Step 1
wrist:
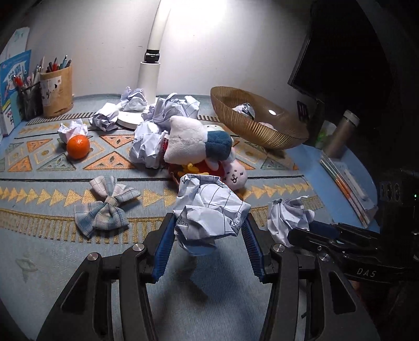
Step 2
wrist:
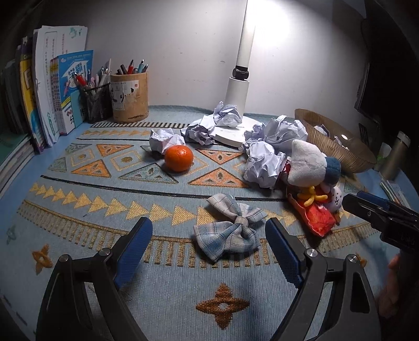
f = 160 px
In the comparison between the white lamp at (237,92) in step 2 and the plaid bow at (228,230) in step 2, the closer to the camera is the plaid bow.
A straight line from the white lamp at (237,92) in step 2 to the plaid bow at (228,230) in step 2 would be 0.286 metres long.
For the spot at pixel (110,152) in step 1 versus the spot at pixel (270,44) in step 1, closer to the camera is the spot at pixel (110,152) in step 1.
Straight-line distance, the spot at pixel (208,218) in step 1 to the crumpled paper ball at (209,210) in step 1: 0.005 metres.
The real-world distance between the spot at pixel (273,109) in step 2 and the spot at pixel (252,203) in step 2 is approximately 0.337 metres.
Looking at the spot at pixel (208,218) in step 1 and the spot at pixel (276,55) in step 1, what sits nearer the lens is the spot at pixel (208,218) in step 1.
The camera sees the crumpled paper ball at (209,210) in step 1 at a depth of 0.097 metres.
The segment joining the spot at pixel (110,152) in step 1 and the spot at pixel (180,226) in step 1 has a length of 0.195 metres.
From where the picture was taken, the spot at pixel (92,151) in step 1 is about 0.209 metres away.
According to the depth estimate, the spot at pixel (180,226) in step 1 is 0.096 metres from the camera.
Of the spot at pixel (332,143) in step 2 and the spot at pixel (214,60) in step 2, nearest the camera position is the spot at pixel (332,143) in step 2.
